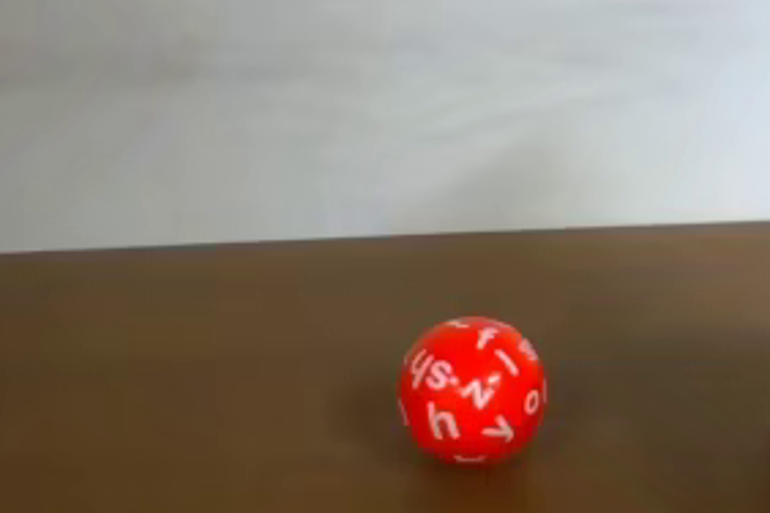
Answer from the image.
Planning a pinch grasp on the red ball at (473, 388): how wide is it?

6.2 centimetres.

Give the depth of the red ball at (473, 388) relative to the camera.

37.1 centimetres.

